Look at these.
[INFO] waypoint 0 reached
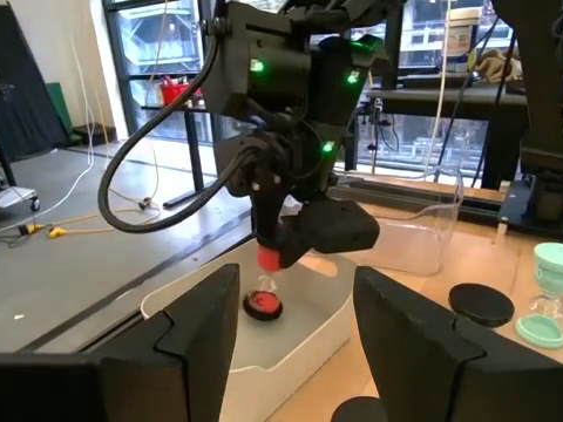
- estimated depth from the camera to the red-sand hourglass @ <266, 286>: 46 centimeters
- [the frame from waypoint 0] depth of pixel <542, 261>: 37 centimeters
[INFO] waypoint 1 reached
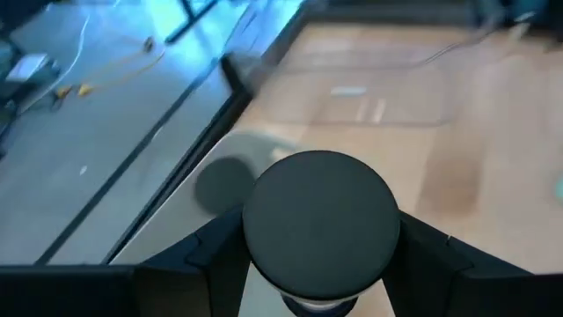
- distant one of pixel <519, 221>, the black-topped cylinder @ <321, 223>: pixel <519, 221>
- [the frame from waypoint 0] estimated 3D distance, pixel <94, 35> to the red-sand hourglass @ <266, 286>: 514 centimeters
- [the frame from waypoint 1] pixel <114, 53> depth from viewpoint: 264 centimeters
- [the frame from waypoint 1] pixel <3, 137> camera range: 219 centimeters
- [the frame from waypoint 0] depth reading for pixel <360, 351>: 40 centimeters
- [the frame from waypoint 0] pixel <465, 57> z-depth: 129 centimeters
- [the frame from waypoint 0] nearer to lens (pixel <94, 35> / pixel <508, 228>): pixel <508, 228>
